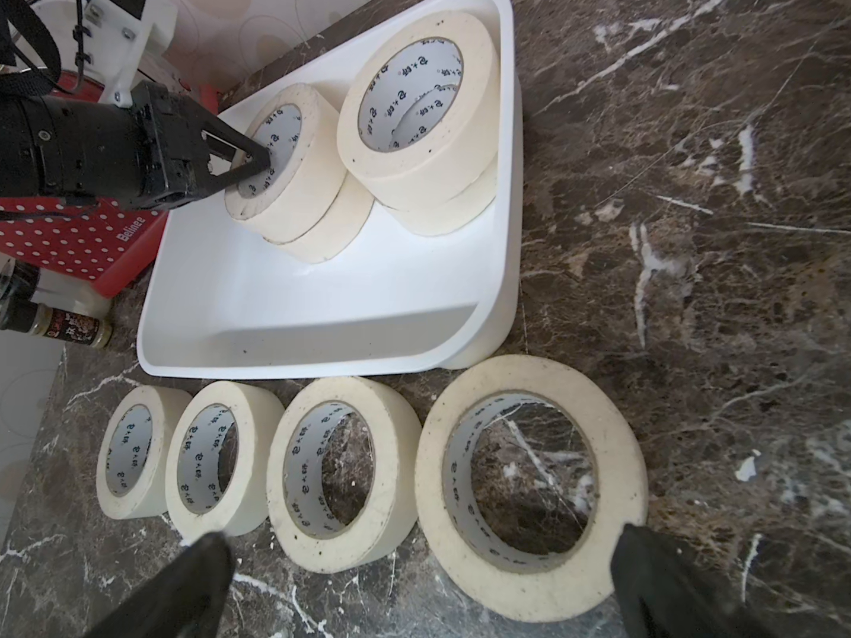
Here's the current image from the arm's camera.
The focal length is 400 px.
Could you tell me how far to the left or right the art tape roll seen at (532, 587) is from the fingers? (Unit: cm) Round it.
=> 5 right
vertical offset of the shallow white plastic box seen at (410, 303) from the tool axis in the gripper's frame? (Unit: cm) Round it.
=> 4 down
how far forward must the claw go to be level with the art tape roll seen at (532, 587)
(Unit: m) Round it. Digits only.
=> 0.05
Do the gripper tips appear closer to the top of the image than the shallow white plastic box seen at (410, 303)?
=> no
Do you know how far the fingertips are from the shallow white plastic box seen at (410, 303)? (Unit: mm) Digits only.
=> 219
